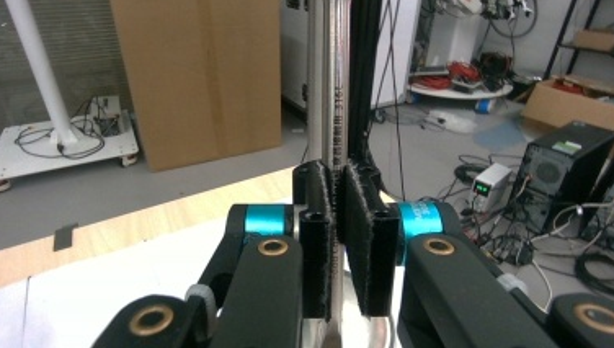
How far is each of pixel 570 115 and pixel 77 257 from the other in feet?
8.059

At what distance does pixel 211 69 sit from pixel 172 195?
620 millimetres

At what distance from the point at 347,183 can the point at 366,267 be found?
2.6cm

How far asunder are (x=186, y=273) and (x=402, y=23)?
2197 millimetres

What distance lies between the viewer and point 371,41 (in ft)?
4.086

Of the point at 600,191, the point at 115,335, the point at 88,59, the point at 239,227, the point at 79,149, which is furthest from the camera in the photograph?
the point at 88,59

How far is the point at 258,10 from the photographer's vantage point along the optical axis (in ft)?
5.450

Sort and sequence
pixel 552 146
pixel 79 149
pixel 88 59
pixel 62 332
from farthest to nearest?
pixel 88 59 → pixel 79 149 → pixel 552 146 → pixel 62 332

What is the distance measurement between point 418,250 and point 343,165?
43 mm

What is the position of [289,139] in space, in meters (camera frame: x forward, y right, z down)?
(2.123, -0.104, -0.205)

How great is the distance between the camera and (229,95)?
1778 mm

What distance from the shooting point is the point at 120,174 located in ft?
5.727

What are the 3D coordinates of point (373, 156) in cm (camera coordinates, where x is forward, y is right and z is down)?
(201.6, 37.1, -10.1)

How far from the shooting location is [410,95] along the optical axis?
2.685 m

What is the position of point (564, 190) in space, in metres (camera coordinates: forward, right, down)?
(1.344, 0.960, 0.061)

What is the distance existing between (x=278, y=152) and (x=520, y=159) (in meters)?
1.343

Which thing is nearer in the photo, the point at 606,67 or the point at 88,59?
the point at 88,59

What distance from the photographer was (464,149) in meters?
2.095

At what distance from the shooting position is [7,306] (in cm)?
34.5

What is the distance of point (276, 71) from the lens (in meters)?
1.839

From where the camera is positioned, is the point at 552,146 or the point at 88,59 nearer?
the point at 552,146

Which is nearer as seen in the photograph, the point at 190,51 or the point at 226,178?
the point at 190,51

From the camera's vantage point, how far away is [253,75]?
1.792 m
